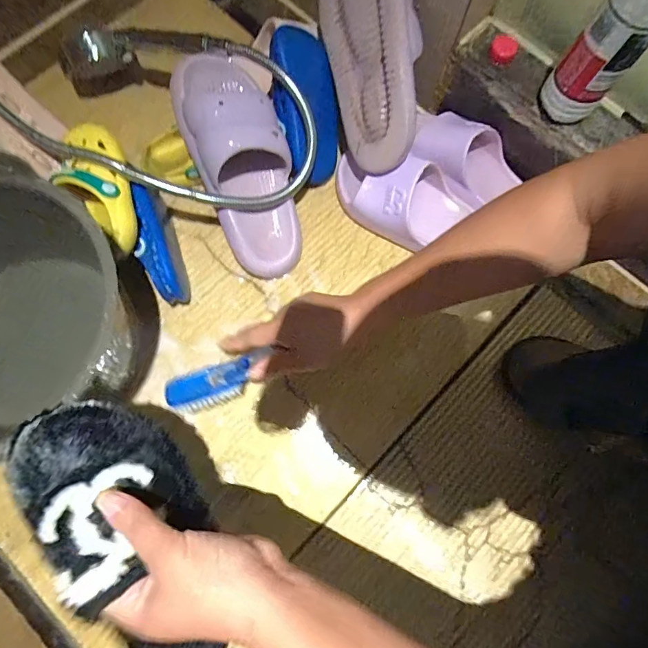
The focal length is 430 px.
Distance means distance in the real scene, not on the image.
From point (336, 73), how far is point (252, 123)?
0.15 meters

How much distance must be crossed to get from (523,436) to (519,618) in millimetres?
197

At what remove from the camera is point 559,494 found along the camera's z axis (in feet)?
1.64

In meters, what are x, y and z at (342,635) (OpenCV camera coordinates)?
(0.011, 0.179, 0.243)

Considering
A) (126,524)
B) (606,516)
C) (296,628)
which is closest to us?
(296,628)

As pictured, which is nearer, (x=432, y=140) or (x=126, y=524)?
(x=126, y=524)

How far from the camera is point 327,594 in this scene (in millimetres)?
263

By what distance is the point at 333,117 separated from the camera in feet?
1.82

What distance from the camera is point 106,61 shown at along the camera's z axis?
1.880ft

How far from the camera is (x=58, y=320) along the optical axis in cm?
51.5

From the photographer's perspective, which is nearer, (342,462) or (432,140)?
(342,462)

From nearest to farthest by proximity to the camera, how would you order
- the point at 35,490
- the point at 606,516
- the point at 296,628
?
the point at 296,628 < the point at 35,490 < the point at 606,516

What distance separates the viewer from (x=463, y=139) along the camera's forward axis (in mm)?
573

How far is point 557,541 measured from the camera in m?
0.49

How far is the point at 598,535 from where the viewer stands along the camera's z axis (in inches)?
18.74

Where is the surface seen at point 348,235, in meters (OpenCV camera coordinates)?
(0.033, -0.120, 0.587)

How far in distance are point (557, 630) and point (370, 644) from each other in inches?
13.39

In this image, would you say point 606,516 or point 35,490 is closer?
point 35,490

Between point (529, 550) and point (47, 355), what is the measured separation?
0.61m

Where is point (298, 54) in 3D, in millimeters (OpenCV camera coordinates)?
(-32, -331, 535)

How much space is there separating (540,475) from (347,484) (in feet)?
0.76

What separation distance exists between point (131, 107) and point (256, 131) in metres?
0.27

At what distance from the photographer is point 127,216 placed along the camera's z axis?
47.9cm
